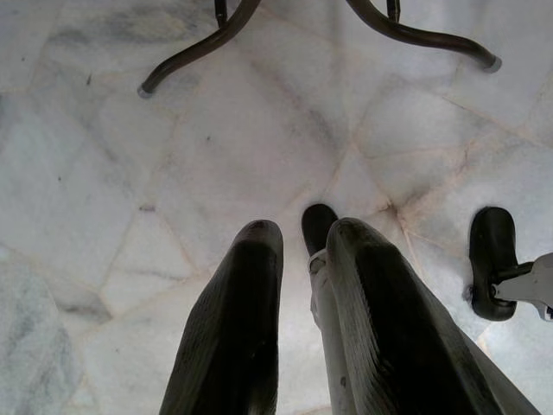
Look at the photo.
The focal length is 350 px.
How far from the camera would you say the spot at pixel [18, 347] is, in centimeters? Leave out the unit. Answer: 74.3
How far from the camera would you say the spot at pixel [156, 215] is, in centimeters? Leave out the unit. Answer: 70.0
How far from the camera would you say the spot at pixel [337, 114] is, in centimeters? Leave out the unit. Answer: 66.1
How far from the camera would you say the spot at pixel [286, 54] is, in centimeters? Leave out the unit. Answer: 67.0
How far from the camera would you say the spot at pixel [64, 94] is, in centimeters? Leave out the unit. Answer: 72.7
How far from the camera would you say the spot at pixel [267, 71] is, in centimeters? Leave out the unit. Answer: 67.4
